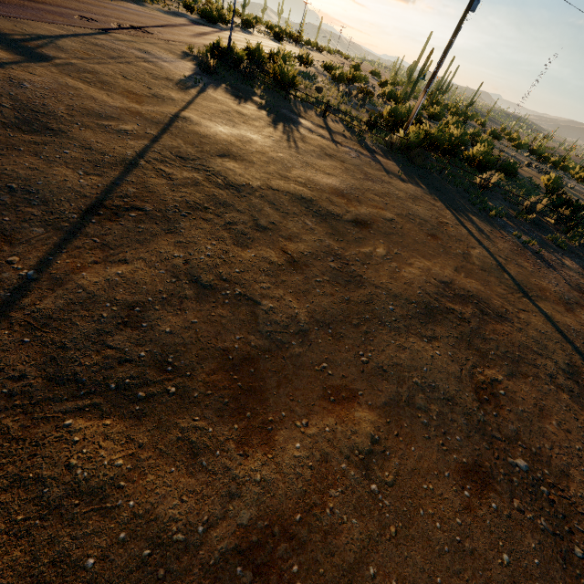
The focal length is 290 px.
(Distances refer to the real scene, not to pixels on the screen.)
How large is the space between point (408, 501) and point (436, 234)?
26.7ft

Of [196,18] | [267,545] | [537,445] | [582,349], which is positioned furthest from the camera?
[196,18]

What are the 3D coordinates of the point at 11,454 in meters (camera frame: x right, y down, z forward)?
(-2.39, 1.38, 2.48)

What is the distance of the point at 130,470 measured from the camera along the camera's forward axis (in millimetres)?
2660

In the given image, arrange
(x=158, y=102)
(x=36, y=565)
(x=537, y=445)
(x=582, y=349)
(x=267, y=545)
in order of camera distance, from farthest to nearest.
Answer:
(x=158, y=102)
(x=582, y=349)
(x=537, y=445)
(x=267, y=545)
(x=36, y=565)

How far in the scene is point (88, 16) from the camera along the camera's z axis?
14875 mm

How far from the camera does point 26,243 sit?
4.06 meters

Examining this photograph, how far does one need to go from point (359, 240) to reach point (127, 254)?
518cm

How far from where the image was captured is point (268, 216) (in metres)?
6.64

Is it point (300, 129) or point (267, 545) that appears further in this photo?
point (300, 129)

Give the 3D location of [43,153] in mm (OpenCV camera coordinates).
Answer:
(-4727, -2628, 5551)

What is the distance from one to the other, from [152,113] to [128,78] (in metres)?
3.22

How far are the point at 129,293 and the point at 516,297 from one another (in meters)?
9.22

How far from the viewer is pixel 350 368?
4.37 metres

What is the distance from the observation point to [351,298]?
555 centimetres

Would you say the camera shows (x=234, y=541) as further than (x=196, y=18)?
No

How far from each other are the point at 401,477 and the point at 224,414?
2.21 m

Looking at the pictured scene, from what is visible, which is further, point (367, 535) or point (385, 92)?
point (385, 92)

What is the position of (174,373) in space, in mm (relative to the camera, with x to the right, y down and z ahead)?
(-1386, 965, 3451)

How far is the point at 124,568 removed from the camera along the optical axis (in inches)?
88.0

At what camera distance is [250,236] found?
5902mm

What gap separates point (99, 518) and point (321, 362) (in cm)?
288

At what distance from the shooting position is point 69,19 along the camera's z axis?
13094 millimetres
